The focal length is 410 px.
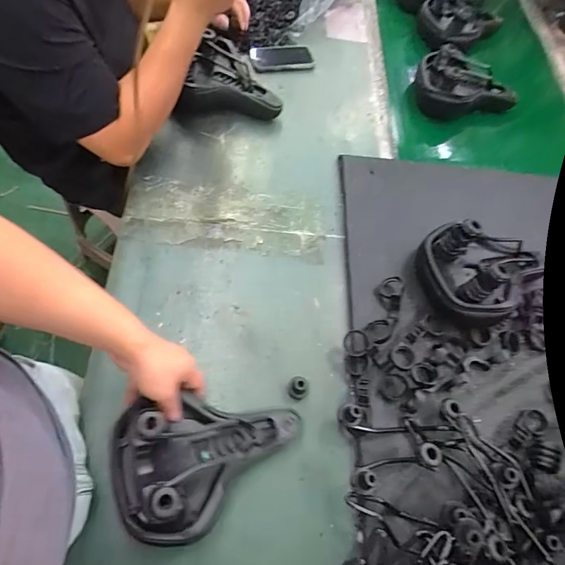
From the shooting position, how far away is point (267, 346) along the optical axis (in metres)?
0.679

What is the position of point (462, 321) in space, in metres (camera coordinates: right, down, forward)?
(0.314, 0.069, 0.722)

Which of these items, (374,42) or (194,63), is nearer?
(194,63)

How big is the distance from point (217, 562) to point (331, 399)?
270mm

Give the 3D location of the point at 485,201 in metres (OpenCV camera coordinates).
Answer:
(0.353, -0.141, 0.719)

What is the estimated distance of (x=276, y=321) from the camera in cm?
70.3

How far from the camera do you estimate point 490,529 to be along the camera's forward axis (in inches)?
20.50

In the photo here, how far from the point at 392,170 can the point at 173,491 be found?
26.57 inches

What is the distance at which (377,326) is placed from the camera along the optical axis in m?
0.683

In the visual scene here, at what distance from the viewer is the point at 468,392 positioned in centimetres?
66.4

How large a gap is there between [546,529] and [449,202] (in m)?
0.513

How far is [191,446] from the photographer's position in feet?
1.809

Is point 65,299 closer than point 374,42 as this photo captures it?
Yes

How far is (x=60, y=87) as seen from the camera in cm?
63.0

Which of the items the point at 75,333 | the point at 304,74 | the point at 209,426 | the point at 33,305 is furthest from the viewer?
the point at 304,74

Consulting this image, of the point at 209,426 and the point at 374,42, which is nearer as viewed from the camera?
the point at 209,426

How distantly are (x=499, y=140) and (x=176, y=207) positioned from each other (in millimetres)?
1441

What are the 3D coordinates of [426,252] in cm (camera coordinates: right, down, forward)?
(25.2, -5.2, 72.4)

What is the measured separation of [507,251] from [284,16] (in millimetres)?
838

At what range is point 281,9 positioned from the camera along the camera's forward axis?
1094mm

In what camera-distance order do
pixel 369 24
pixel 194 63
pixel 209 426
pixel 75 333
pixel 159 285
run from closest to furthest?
1. pixel 75 333
2. pixel 209 426
3. pixel 159 285
4. pixel 194 63
5. pixel 369 24

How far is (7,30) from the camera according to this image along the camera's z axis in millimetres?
555

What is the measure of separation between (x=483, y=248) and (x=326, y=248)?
27.2cm
